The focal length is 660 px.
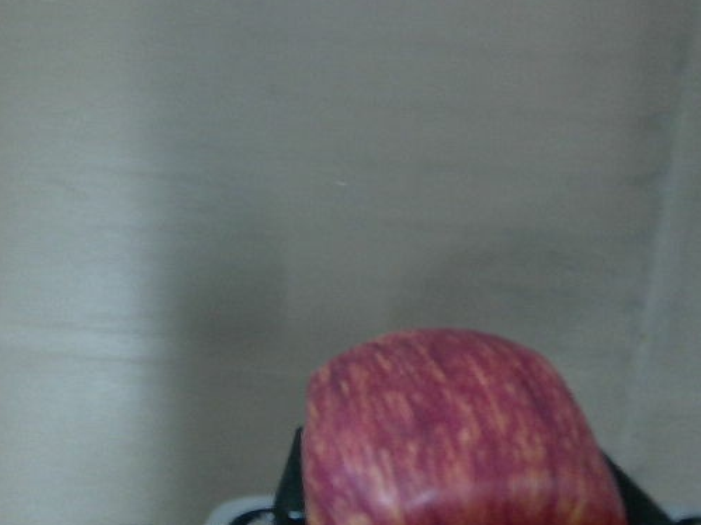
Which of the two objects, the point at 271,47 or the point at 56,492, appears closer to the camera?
the point at 271,47

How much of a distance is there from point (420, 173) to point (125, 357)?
5.24 inches

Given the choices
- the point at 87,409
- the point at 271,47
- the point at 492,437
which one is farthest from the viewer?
the point at 87,409

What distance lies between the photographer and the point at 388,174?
238mm

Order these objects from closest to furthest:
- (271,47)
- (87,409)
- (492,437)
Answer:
1. (492,437)
2. (271,47)
3. (87,409)

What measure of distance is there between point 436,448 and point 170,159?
17.1 cm

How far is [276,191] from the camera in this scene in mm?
242

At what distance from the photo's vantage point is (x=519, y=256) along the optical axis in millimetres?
240

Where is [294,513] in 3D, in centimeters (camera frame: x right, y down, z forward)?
(-0.9, 4.3, 11.3)

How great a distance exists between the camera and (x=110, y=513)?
0.891 feet

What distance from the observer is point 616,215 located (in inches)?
9.22

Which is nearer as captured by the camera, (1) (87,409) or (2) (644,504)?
(2) (644,504)

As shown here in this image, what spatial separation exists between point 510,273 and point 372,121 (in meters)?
0.07

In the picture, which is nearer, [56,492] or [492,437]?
[492,437]

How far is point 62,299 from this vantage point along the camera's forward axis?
25.6cm

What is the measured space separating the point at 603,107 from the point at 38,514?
0.27 m

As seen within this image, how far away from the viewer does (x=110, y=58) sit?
0.779 feet

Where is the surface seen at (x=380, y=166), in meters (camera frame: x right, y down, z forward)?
(0.011, -0.035, 0.238)

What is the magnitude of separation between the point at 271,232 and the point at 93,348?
0.274 feet

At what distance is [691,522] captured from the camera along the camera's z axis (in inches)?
4.17

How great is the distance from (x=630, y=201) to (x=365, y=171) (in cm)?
9.7

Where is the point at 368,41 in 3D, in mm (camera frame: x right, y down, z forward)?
(6, -78, 229)

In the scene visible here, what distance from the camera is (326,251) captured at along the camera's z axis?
245mm
